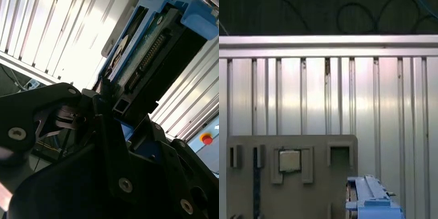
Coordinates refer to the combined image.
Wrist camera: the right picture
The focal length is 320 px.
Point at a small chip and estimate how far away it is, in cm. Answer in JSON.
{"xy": [289, 161], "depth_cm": 49.9}
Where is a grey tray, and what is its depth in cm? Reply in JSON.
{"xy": [291, 209], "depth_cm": 50.5}
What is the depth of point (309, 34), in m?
1.371
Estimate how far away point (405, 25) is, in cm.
138.6
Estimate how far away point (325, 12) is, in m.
1.374
